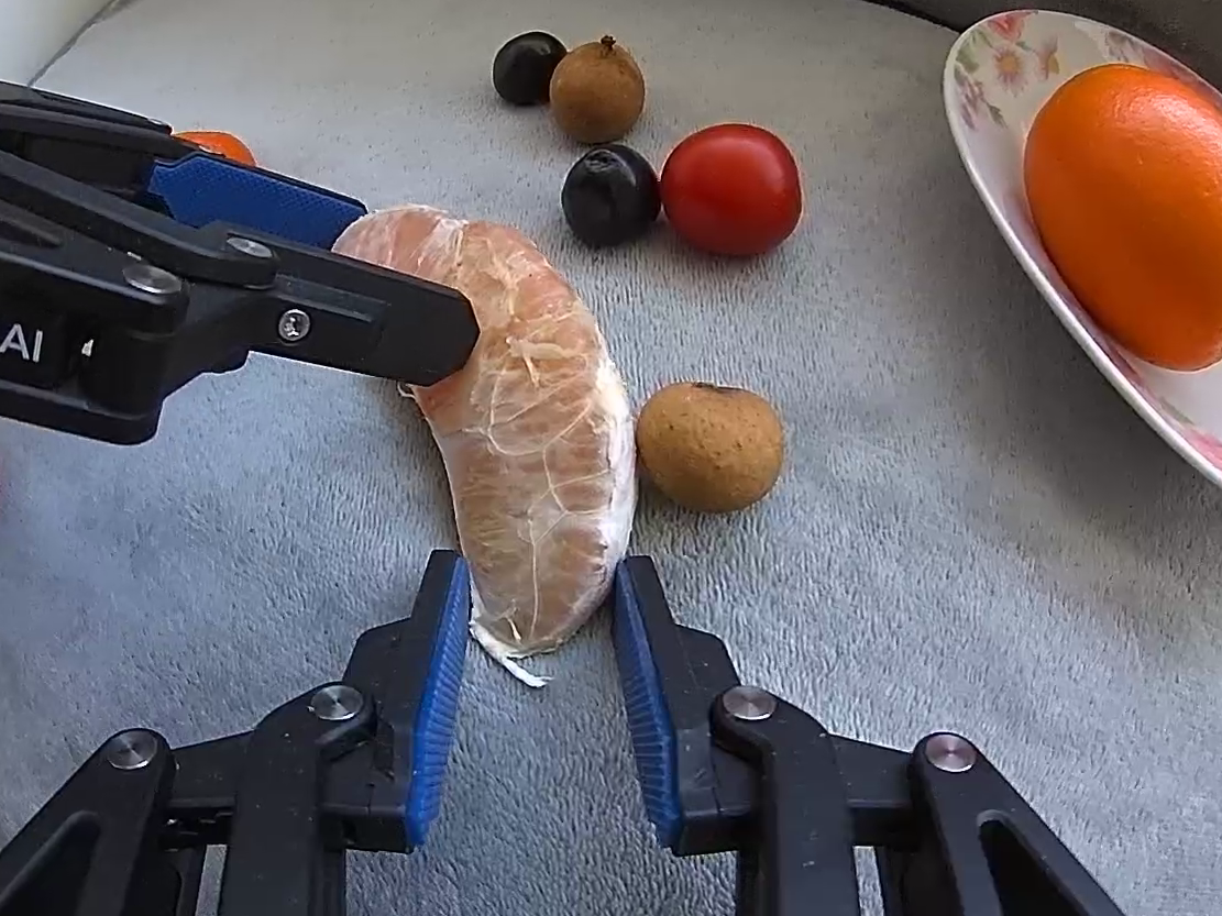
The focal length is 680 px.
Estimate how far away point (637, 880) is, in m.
0.10
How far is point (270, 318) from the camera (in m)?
0.09
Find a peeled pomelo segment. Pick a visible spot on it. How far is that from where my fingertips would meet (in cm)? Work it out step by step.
Where the fingertips would meet: at (536, 589), depth ≈ 12.9 cm
Peeled pomelo segment: at (530, 430), depth ≈ 11.9 cm
Forward = object depth - fingertip depth = 11.9 - 12.9 = -1.0 cm
Right of the fingertips ≈ -0.1 cm
Down from the fingertips ≈ -3.1 cm
Straight-line distance = √(forward² + right² + down²) = √((-1.0)² + (-0.1)² + (-3.1)²) = 3.3 cm
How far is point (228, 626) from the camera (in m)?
0.13
